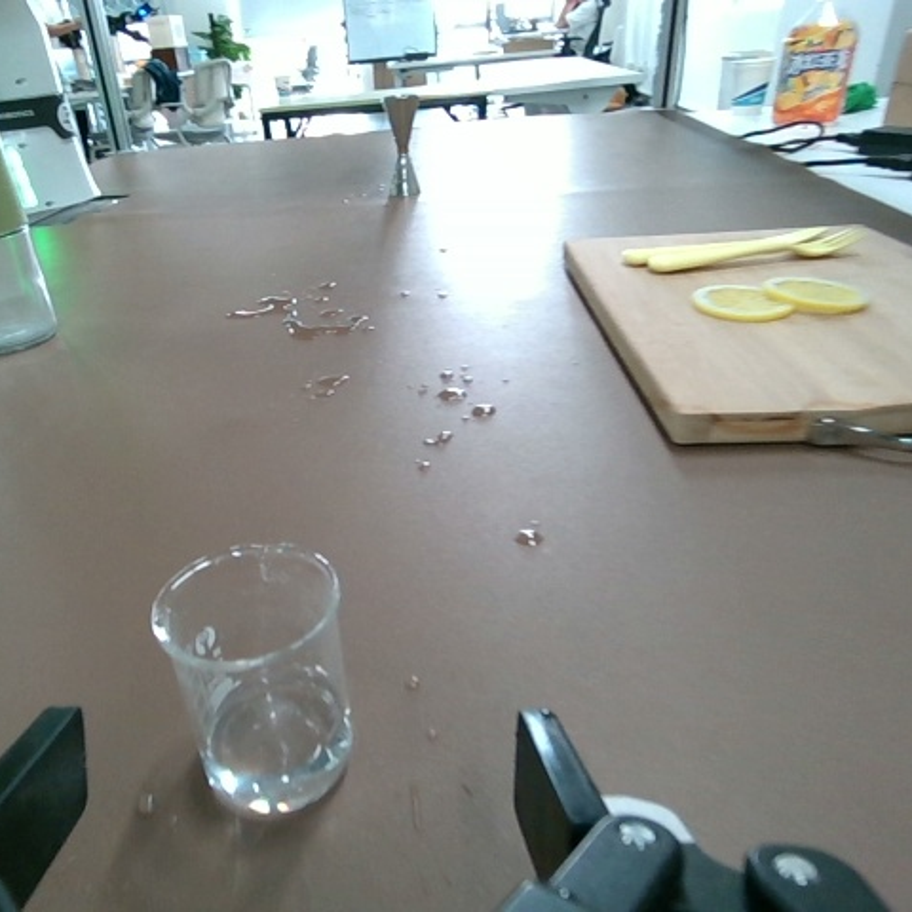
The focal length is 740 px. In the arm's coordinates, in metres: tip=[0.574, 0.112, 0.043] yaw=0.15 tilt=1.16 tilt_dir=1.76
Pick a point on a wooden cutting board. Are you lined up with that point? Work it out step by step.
Wooden cutting board: pixel (721, 380)
Going straight down, the gripper lands at: (334, 859)
Error right in the image ≈ 0.195 m
Error up in the image ≈ 0.223 m
Image right, in the arm's axes = (cos(yaw), sin(yaw)) = (cos(0.15), sin(0.15)) = (0.989, 0.149)
Image up, in the arm's axes = (-sin(yaw), cos(yaw)) = (-0.149, 0.989)
Move = error right · image right + error up · image up = 0.195 · (0.989, 0.149) + 0.223 · (-0.149, 0.989) = (0.160, 0.250) m
Goal = tip + move = (0.574, 0.112) + (0.160, 0.250) = (0.734, 0.362) m
Distance to move = √(0.160² + 0.250²) = 0.297 m
Lined up (within 0.02 m)? 0.297 ≥ 0.02, so no
